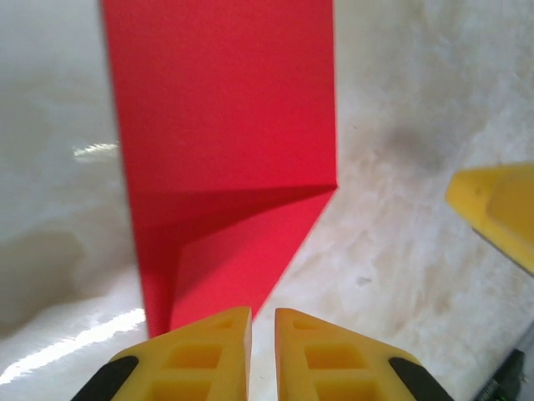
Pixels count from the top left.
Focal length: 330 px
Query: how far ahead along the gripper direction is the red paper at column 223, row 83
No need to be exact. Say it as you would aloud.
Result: five centimetres
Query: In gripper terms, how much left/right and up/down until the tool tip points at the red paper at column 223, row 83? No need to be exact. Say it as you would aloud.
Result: left: two centimetres, up: six centimetres
